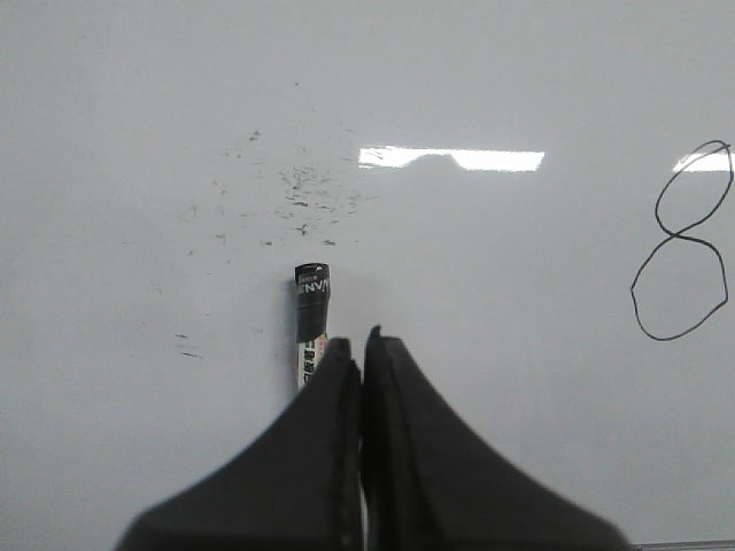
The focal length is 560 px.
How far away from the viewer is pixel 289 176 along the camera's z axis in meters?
0.357

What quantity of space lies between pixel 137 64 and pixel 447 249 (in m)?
0.224

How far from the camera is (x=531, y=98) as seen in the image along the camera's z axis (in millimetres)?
363

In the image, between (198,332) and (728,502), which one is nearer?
(198,332)

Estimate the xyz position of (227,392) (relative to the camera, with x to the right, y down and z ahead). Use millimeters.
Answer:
(-93, 94, 374)

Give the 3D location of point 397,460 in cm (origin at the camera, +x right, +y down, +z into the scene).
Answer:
(0.4, 2.9, 7.9)

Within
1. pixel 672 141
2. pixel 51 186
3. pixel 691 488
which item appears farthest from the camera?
pixel 691 488

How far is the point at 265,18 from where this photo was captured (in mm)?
344

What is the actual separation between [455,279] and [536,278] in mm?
55

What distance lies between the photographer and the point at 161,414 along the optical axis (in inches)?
14.71

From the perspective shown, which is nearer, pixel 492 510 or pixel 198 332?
pixel 492 510

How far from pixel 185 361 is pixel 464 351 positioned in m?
0.185

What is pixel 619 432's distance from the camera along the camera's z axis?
39.4cm

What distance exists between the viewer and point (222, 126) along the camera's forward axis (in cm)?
35.0

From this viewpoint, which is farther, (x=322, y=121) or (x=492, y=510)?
(x=322, y=121)

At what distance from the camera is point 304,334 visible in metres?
0.346

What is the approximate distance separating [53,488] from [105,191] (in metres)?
0.202

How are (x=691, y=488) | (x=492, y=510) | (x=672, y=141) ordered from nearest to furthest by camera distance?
(x=492, y=510)
(x=672, y=141)
(x=691, y=488)

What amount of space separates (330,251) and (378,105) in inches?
3.88

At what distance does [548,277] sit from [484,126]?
109mm

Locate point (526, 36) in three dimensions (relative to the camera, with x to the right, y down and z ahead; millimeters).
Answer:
(100, -135, 358)

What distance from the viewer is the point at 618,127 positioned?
0.370 metres

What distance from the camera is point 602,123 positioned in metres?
0.369
